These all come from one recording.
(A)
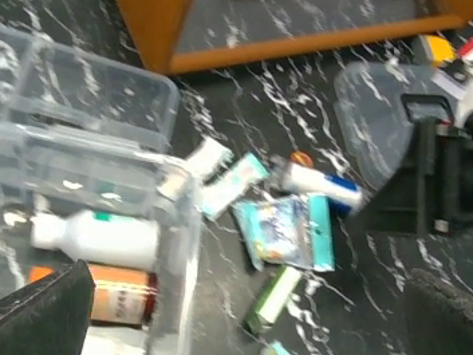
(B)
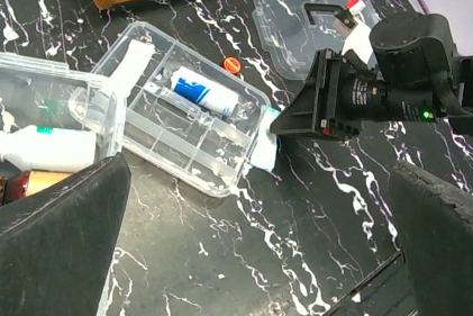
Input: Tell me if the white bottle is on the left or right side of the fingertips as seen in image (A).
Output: left
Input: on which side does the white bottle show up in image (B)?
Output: left
